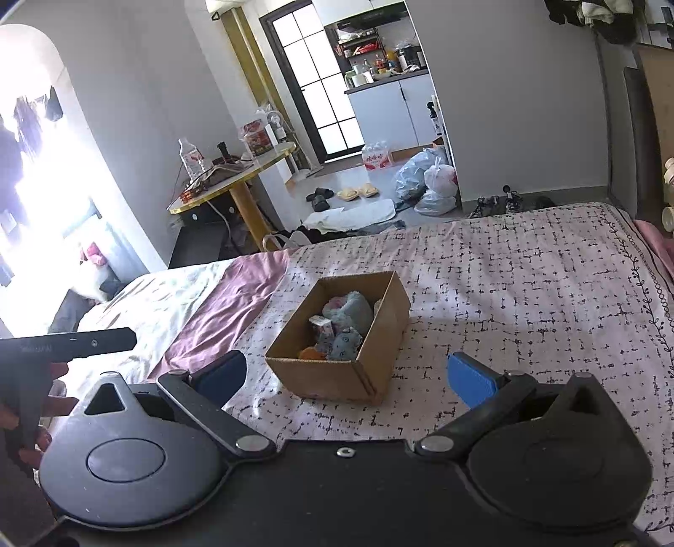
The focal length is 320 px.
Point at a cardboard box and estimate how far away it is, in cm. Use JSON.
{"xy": [361, 381], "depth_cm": 38.2}
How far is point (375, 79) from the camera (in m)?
2.463
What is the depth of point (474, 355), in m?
0.433
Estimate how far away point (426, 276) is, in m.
0.637
